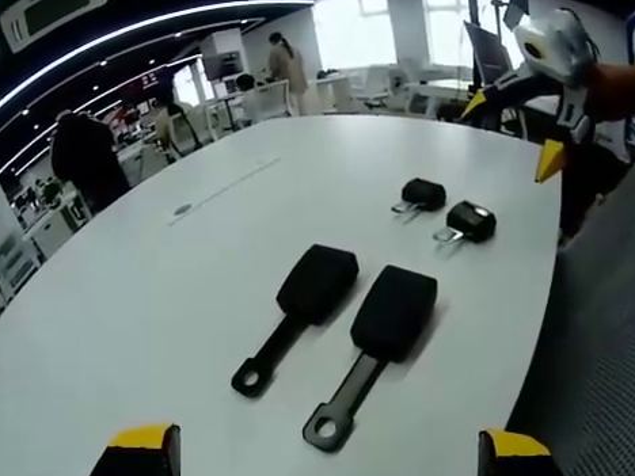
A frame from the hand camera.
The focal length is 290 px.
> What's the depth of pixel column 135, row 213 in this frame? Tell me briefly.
Maybe 59.8 cm.
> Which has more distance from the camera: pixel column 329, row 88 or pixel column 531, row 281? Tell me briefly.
Pixel column 329, row 88 lies farther out.
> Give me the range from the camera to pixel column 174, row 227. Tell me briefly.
That's 47.0 cm.
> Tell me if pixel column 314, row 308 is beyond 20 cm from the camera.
Yep
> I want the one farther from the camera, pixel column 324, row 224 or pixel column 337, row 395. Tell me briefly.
Pixel column 324, row 224, it's more distant.
